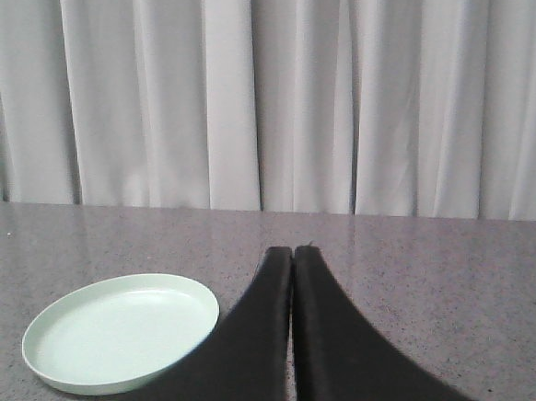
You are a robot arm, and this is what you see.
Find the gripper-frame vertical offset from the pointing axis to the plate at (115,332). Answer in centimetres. Down: 26.3 centimetres
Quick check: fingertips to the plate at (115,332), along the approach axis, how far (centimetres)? 28.1 centimetres
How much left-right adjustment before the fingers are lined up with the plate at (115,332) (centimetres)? Left: 18.2 centimetres
